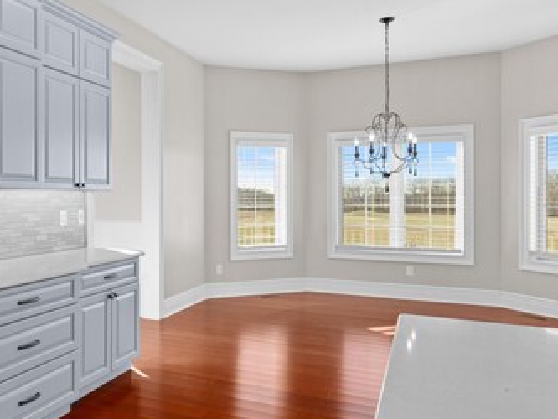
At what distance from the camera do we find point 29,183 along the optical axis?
9.97ft

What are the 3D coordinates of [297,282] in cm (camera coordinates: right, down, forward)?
(21, 101, 738)

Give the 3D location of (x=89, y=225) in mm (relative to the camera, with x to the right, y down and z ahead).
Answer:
(-1610, 136, 4192)

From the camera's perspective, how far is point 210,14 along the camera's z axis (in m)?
4.86

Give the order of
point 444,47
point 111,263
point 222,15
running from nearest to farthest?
1. point 111,263
2. point 222,15
3. point 444,47

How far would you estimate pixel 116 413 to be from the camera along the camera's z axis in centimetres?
318

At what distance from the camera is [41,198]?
3.62 meters

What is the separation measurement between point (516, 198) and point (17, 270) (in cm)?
568

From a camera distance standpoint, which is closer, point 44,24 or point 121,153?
point 44,24

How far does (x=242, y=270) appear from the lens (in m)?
6.94

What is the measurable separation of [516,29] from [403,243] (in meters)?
2.78

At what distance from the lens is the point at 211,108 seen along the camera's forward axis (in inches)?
266

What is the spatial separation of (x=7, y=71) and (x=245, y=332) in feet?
11.0

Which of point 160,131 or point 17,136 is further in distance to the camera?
point 160,131

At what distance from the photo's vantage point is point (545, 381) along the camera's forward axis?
116 centimetres

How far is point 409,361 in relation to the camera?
4.10 feet

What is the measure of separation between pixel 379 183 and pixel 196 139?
8.32 ft

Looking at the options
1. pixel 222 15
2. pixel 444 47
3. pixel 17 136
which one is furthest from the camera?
pixel 444 47

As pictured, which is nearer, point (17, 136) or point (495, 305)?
point (17, 136)

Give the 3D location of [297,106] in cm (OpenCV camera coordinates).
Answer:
(21, -144, 739)

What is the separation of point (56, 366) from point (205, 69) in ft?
15.5

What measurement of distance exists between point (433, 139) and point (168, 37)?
360 centimetres

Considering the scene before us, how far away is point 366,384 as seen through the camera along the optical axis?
394 centimetres
